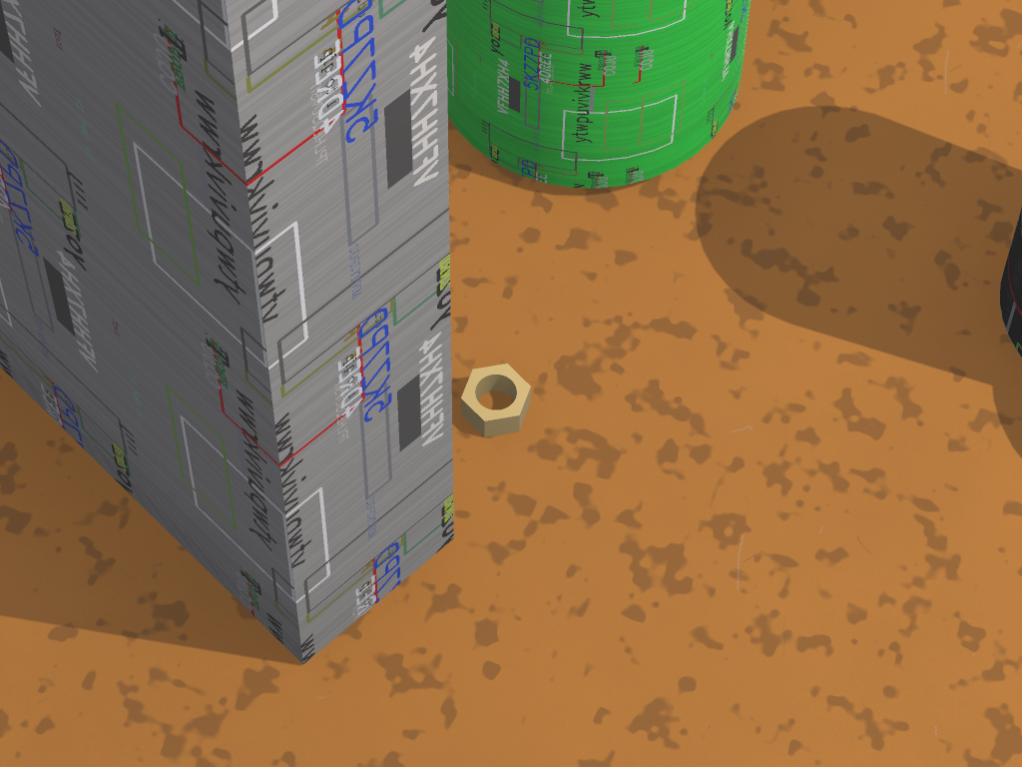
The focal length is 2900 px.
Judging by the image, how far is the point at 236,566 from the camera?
712mm

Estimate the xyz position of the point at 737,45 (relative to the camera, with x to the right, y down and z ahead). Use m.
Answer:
(0.060, -0.090, 0.775)

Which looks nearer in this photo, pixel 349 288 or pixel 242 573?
pixel 349 288

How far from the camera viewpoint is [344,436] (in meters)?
0.650

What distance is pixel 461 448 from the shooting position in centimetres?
75.4

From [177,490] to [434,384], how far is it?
3.19 inches

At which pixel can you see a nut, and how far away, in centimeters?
(495, 383), 75.9 centimeters

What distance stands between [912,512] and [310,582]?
16.1 centimetres

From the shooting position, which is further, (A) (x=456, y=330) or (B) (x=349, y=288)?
(A) (x=456, y=330)

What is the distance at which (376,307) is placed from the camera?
0.618 metres

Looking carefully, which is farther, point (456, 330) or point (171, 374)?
point (456, 330)

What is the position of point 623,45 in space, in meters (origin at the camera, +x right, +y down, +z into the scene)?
(0.029, -0.086, 0.736)

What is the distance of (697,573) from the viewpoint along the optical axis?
73.6 centimetres

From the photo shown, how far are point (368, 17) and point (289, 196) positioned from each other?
0.042 meters

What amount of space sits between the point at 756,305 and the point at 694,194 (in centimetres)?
3.9

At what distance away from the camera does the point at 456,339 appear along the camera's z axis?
771mm

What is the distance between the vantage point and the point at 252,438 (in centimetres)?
63.8

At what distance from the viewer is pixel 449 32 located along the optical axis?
30.22 inches
